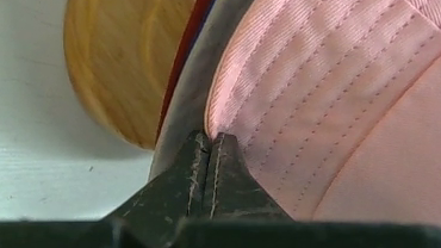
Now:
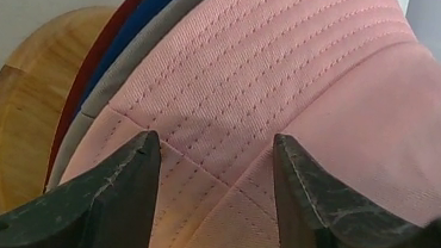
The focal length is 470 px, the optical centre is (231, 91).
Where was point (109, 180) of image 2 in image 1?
on the gripper
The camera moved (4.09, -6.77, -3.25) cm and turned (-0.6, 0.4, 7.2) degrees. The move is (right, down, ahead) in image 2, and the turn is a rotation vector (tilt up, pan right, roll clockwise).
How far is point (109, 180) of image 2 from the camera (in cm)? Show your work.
In image 1: it moves with the camera, so can't triangulate
Depth ≈ 10.1 cm
